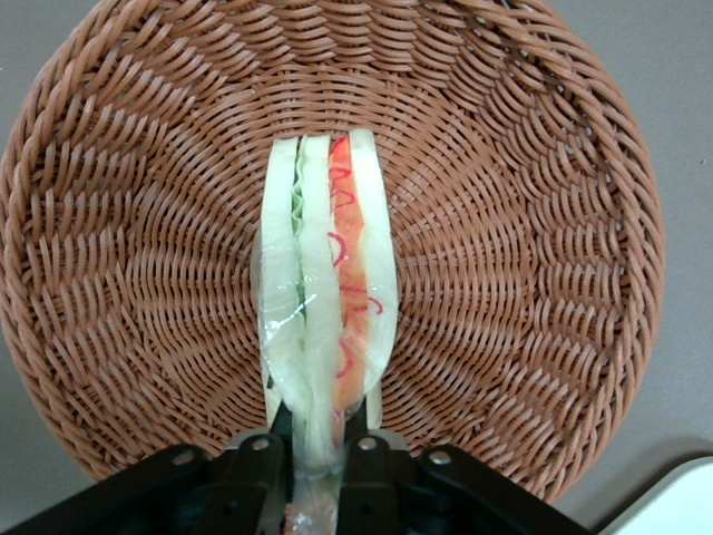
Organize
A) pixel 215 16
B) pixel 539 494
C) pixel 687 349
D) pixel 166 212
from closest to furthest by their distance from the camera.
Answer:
pixel 215 16, pixel 539 494, pixel 166 212, pixel 687 349

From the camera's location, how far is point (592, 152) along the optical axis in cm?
17.4

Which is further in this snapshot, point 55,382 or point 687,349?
point 687,349

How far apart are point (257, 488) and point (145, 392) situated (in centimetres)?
17.3

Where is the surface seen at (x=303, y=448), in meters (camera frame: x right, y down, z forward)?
(-0.017, 0.055, 0.134)

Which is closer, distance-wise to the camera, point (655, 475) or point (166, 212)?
point (166, 212)

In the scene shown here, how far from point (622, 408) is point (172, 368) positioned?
229mm

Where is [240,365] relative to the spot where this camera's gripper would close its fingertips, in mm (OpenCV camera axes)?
(-55, -1, 79)

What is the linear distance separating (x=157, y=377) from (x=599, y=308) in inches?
9.15

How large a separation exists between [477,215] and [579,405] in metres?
0.102

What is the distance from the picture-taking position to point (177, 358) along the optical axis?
0.791 feet

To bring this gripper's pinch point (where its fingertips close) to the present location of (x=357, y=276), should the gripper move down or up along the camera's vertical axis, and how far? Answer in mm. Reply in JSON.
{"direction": "up", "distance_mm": 51}

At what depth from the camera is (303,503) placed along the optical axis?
0.435 ft

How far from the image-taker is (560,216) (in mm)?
204

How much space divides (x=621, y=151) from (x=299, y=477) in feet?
0.559

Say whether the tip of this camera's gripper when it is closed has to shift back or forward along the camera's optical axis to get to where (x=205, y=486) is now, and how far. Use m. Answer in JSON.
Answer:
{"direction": "back", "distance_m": 0.056}

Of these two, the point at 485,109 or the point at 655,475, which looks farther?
the point at 655,475

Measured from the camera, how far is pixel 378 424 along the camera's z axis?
0.144 metres

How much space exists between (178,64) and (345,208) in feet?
0.342

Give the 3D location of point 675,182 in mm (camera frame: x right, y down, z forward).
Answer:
(168, -48, 228)

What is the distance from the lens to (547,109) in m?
0.179

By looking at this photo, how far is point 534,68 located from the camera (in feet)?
0.554

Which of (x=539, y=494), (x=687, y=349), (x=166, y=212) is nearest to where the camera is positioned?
(x=539, y=494)

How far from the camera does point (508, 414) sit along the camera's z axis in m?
0.228

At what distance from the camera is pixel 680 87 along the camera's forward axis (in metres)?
0.219

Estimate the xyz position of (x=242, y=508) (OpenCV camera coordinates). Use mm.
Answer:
(-24, 48, 87)

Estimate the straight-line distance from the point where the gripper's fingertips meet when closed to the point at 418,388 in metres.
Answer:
0.091
